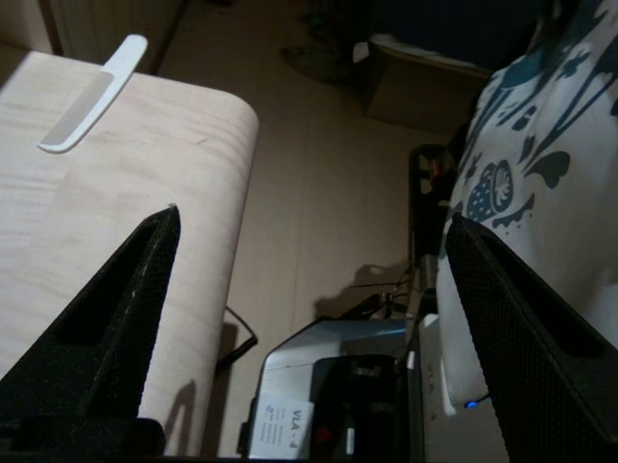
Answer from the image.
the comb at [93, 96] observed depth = 0.35 meters
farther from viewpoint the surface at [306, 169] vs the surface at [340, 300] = the surface at [306, 169]
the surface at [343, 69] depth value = 1.74 meters
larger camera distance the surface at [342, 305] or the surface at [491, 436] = the surface at [342, 305]
